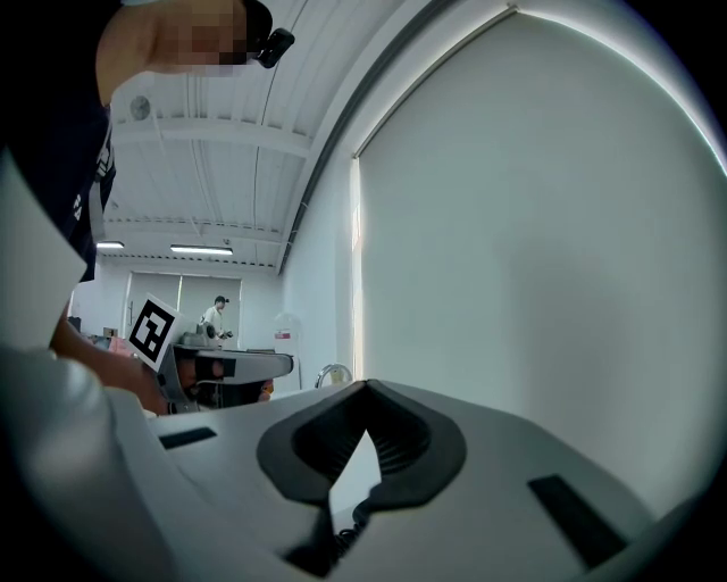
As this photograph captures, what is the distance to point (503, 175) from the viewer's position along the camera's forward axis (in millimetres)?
386

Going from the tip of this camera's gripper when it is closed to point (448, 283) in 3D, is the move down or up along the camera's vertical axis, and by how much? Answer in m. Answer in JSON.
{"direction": "up", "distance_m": 0.083}

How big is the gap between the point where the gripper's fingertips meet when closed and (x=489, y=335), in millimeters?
488

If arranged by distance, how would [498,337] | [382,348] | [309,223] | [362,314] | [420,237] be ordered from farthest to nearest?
[309,223] → [362,314] → [382,348] → [420,237] → [498,337]

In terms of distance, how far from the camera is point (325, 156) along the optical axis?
4.946ft

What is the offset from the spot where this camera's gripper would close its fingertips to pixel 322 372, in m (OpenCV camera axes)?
(-0.148, 0.236, 0.472)

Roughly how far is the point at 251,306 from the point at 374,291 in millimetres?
4300

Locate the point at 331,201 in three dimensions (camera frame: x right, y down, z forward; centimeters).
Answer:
(-27.8, -74.4, 130.2)

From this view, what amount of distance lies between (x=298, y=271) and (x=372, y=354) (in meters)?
1.756

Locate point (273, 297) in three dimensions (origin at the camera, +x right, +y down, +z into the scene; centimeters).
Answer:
(-244.4, 13.2, 425.5)

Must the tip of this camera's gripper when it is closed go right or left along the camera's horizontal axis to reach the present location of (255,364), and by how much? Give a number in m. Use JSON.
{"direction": "left", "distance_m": 0.100}

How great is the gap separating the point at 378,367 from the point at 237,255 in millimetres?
4347

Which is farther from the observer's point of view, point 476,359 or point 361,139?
point 361,139

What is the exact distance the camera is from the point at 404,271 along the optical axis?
745 millimetres

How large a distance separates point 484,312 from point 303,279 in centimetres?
176.4

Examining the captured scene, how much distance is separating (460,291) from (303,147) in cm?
178.9

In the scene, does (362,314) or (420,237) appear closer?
(420,237)

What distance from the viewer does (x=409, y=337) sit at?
68.8 centimetres

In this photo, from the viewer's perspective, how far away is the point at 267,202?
84.70 inches

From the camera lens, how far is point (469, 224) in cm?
49.7

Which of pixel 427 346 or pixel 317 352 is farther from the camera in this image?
pixel 317 352

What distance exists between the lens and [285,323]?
1821 mm

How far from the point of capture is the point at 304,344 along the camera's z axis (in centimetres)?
162.1

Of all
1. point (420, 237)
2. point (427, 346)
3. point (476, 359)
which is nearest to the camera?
point (476, 359)

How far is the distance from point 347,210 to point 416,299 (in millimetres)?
822

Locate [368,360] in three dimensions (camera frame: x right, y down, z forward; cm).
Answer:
(2.0, 37.8, 90.7)

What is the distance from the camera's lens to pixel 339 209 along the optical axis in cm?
110.7
